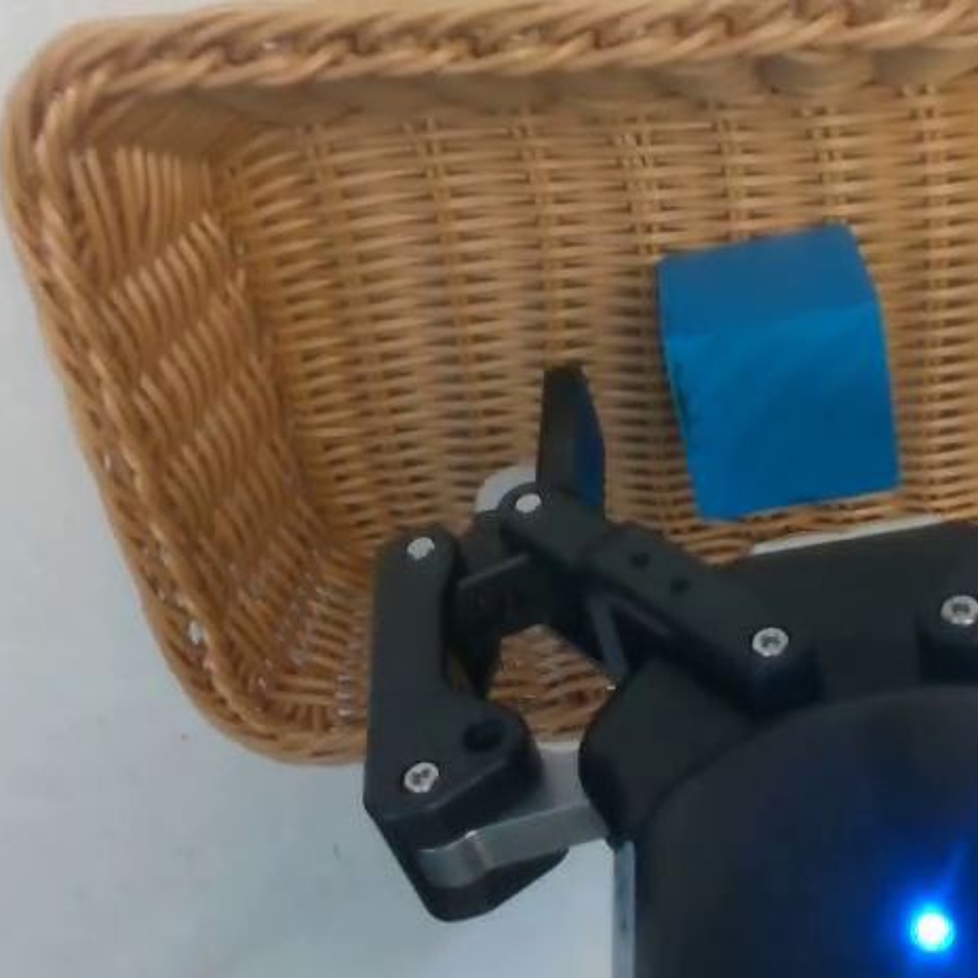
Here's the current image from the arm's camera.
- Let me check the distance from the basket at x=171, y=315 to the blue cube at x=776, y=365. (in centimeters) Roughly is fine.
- 14 cm
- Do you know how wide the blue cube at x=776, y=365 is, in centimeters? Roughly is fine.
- 5 cm
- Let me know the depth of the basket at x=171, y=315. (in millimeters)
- 307 mm
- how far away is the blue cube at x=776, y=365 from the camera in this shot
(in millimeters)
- 284 mm
